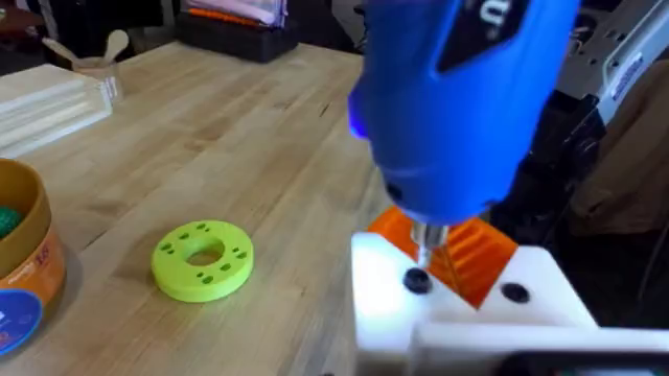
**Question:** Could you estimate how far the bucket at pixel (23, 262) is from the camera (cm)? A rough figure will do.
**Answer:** Estimated at 25 centimetres.

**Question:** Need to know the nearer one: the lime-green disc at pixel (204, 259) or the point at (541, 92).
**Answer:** That would be the point at (541, 92).

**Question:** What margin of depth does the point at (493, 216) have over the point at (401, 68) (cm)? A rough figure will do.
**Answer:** Close to 37 centimetres.

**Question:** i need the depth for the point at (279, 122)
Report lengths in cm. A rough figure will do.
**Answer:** About 61 centimetres from the camera.

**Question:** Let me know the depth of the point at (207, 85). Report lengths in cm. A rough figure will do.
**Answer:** It's 70 centimetres away.

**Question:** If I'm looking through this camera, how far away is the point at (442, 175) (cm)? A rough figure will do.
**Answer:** Approximately 10 centimetres.

